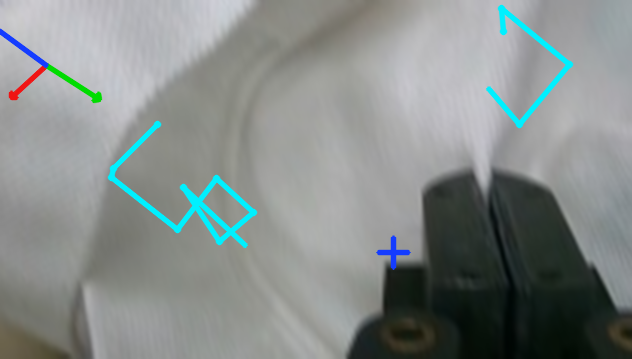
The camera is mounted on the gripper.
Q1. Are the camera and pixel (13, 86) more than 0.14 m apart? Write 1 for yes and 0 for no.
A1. 0

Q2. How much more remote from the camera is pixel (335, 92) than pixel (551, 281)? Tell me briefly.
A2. Something like 0.064 m.

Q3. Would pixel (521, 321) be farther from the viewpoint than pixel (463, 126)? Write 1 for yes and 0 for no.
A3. 0

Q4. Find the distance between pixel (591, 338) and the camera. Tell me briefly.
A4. That's 0.066 m.

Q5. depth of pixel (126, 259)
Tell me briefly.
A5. Maybe 0.106 m.

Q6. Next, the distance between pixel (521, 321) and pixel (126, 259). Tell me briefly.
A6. Best guess: 0.061 m.

